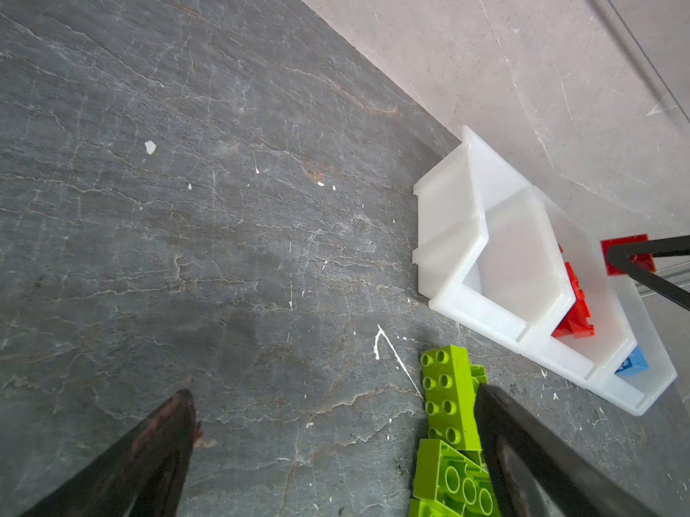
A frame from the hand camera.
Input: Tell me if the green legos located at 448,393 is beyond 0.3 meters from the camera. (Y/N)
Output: N.
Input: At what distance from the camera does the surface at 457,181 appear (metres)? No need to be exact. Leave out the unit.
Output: 0.27
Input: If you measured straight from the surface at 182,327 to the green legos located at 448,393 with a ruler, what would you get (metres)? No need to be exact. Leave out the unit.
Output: 0.18
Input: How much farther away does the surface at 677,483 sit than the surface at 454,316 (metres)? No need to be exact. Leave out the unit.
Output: 0.18
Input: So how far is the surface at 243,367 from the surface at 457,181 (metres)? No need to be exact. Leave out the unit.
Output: 0.23
